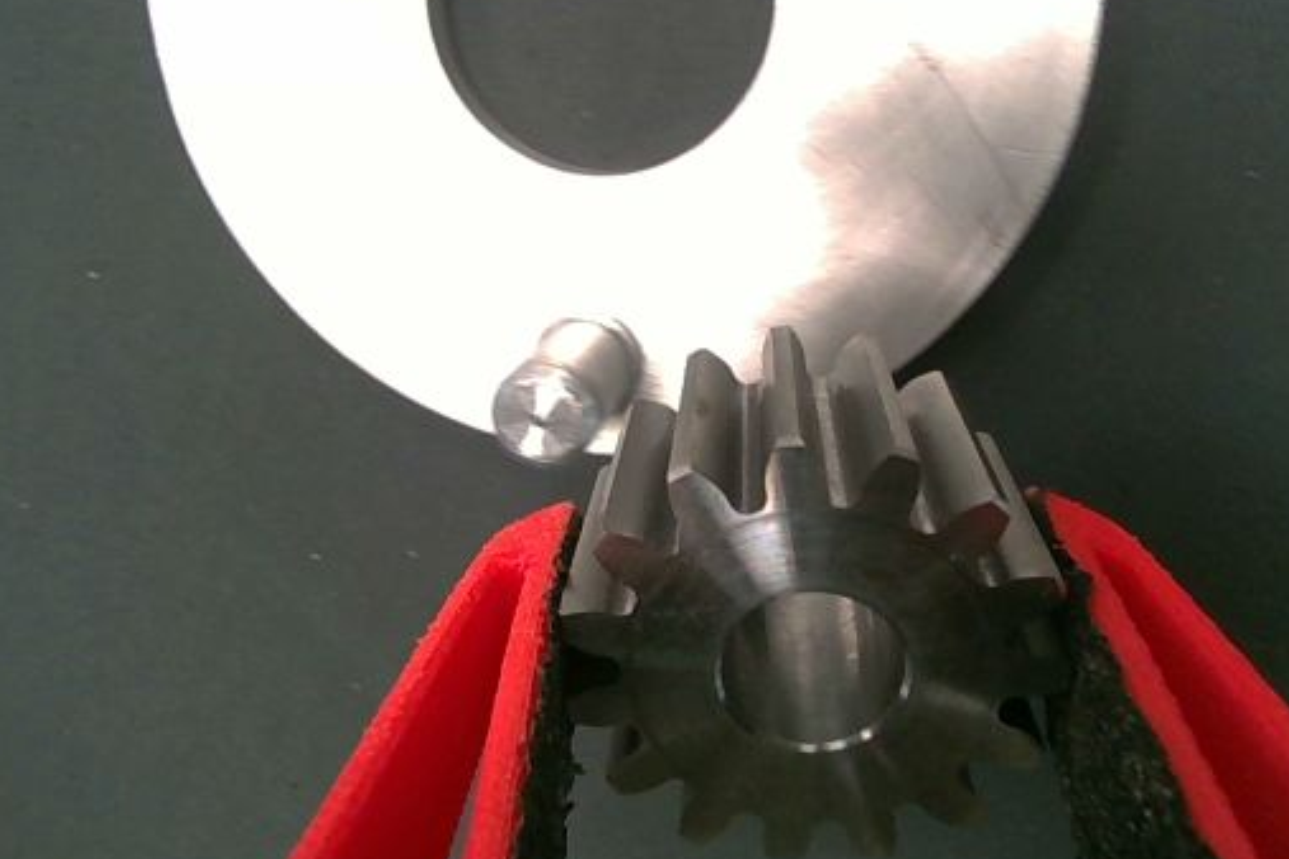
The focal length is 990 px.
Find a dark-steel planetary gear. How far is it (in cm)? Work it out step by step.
Location: (814, 578)
Edge pixels: (562, 600), (1060, 584)
Span in the image = √((1060 - 562)² + (600 - 584)²) = 498 px
True span ≈ 3.9 cm
Depth = focal length × true span / span in the image = 990 × 3.9 / 498 = 7.8 cm
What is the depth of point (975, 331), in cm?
14.6
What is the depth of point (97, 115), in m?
0.155
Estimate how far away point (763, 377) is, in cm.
9.0
